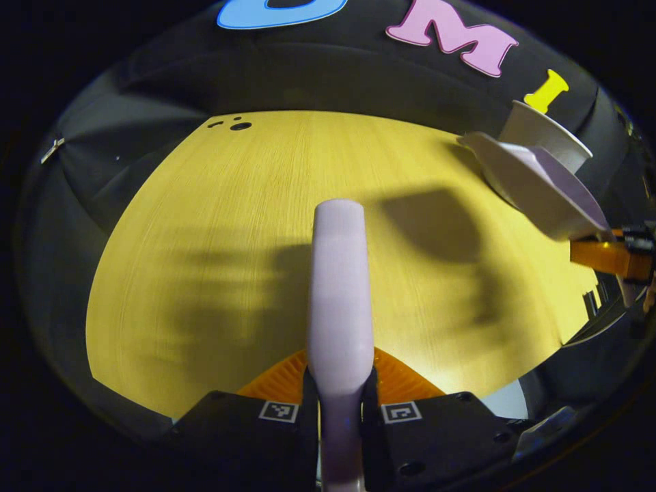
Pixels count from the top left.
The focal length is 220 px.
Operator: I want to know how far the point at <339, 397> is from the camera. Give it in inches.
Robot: The camera is 3.2 inches from the point at <339, 397>.
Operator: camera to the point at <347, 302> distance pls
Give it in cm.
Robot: Depth: 11.0 centimetres.
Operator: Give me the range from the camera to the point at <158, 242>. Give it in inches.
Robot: The camera is 9.1 inches from the point at <158, 242>.
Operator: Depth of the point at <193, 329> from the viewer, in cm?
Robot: Its depth is about 17.9 centimetres.
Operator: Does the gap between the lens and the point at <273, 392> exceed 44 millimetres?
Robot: yes
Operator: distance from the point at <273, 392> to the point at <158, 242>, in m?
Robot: approx 0.268 metres
